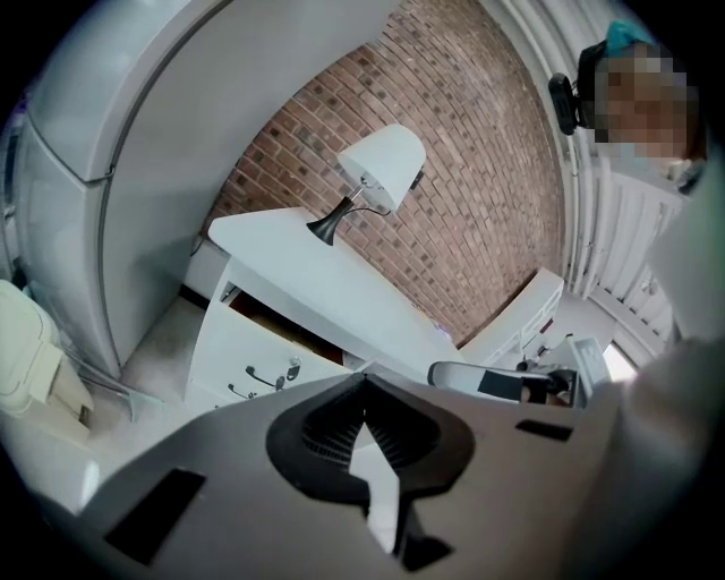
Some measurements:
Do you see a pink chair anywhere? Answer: no
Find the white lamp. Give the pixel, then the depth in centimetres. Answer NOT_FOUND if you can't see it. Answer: x=380, y=167, 34 cm
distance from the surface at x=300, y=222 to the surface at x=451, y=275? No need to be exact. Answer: around 102 cm
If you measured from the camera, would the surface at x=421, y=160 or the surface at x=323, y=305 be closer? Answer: the surface at x=323, y=305
